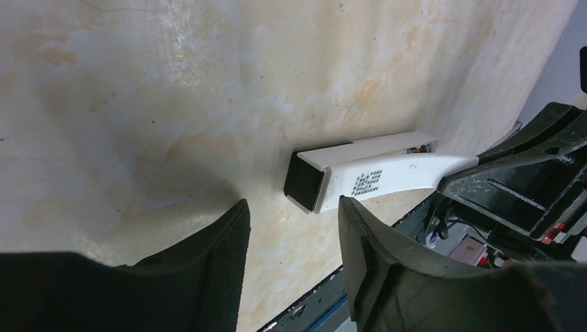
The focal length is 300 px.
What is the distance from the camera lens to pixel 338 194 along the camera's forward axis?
0.162 metres

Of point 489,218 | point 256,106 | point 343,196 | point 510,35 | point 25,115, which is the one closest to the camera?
point 25,115

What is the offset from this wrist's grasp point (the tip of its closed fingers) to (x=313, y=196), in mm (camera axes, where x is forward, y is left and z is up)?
(7, -8, 3)

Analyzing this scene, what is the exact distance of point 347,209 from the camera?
0.440 ft

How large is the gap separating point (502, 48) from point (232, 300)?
37.8 cm

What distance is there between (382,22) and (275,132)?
8.6 centimetres

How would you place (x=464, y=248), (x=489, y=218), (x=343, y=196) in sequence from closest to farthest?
(x=343, y=196)
(x=489, y=218)
(x=464, y=248)

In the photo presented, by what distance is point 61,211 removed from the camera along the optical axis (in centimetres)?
9.5

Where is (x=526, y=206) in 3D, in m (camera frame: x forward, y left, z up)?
(0.232, -0.179, -0.032)

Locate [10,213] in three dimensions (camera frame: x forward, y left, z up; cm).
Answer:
(8.6, 8.3, -1.4)

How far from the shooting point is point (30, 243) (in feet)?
0.305

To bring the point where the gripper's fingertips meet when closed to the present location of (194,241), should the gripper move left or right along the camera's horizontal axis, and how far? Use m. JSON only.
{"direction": "left", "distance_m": 0.032}

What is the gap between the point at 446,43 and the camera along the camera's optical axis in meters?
0.226

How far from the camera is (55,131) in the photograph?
0.275ft

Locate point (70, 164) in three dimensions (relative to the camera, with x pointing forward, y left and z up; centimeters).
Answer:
(9.1, 7.0, 0.1)

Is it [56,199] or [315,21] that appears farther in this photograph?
[315,21]

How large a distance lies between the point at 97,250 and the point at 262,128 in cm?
8.1

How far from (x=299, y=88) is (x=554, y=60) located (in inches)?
25.85

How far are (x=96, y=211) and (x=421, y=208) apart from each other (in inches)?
14.95

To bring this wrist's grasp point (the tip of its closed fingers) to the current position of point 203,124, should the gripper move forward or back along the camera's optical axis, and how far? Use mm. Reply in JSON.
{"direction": "back", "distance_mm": 33}

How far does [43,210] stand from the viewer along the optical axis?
0.299ft

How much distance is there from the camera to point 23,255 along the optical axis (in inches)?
1.30

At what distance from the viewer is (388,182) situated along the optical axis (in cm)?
19.2

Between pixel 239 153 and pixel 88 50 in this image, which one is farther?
pixel 239 153

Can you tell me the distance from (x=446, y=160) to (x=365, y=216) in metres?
0.133

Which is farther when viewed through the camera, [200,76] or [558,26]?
[558,26]

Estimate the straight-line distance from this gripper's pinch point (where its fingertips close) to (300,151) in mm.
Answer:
32
